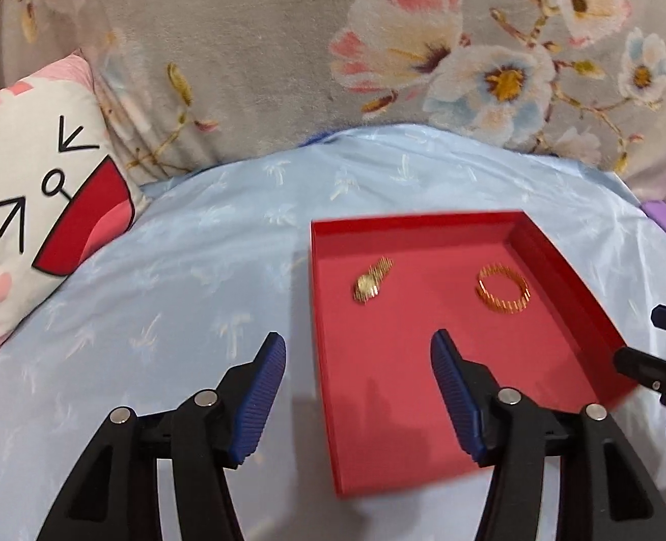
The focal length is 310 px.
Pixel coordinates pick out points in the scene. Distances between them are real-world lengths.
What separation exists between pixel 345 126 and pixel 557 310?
379mm

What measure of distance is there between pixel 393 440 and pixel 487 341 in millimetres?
121

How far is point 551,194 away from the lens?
0.372m

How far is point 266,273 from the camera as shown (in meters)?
0.318

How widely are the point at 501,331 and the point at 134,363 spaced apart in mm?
335

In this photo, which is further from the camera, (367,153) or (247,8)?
(367,153)

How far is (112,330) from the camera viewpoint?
259 mm

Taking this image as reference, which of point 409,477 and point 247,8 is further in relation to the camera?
point 247,8

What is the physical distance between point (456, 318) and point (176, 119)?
465 mm

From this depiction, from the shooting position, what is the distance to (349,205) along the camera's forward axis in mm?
381

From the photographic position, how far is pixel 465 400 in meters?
0.075

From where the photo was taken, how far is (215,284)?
30.9 centimetres

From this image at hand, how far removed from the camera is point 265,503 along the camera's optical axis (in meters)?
0.159

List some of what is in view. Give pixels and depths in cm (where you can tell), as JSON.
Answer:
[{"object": "grey floral blanket", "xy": [356, 51], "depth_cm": 33.5}, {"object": "gold watch", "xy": [372, 280], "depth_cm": 29.2}, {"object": "cat-face pillow", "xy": [25, 224]}, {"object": "gold bangle", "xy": [502, 289]}, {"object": "blue cloth", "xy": [178, 290], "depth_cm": 30.2}, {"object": "red tray", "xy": [407, 382], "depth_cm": 22.4}]

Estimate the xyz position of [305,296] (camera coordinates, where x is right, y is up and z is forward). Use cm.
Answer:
(-2.6, -2.5, 29.5)

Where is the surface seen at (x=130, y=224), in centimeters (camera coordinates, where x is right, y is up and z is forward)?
(-29.0, 6.1, 37.4)

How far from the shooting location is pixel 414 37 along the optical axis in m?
0.313
